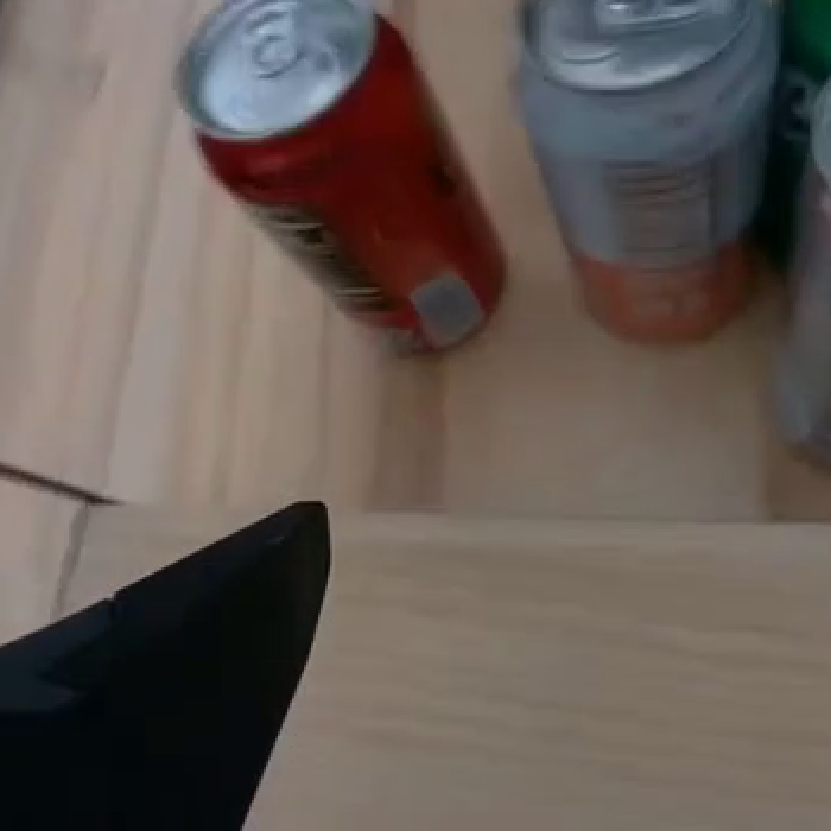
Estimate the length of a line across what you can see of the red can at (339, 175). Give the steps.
True span ≈ 5.9 cm
Endpoints: (273, 239), (428, 92)
Span in the image = sqrt((428 - 273)^2 + (239 - 92)^2) = 214 px
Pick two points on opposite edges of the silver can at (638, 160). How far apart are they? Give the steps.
True span ≈ 5.8 cm
Endpoints: (535, 160), (763, 160)
Span in the image = 763 - 535 = 228 px
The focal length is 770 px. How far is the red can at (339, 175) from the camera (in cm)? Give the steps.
Depth = focal length * true span / span in the image = 770 * 5.9 / 214 = 21.2 cm
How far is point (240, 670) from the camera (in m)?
0.080
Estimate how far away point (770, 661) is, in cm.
19.4
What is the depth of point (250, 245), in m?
0.336
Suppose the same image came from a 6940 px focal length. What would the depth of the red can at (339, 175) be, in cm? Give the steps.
Depth = focal length * true span / span in the image = 6940 * 5.9 / 214 = 191.3 cm
